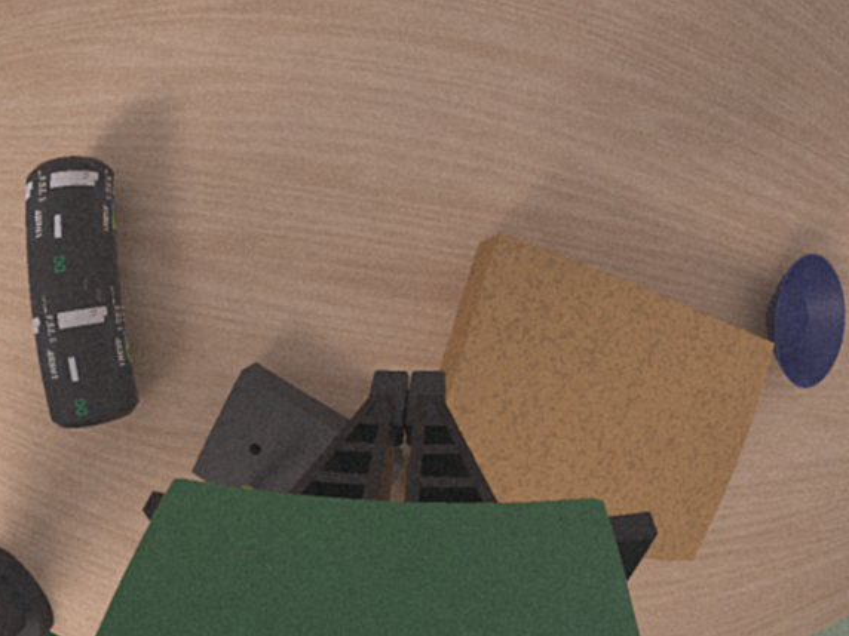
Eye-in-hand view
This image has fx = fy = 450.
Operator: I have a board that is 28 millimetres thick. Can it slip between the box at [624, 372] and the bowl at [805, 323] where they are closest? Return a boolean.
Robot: False
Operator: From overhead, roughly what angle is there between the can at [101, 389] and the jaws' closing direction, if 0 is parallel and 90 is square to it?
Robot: Approx. 82 degrees
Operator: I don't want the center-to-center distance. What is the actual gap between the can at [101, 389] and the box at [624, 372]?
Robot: Approx. 146 millimetres
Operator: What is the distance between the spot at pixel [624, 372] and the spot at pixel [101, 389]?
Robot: Approx. 248 millimetres
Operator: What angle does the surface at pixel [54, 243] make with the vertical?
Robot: Approx. 71 degrees
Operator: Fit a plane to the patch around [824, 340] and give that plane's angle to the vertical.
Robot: Approx. 39 degrees
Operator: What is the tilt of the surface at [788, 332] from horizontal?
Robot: Approx. 0 degrees
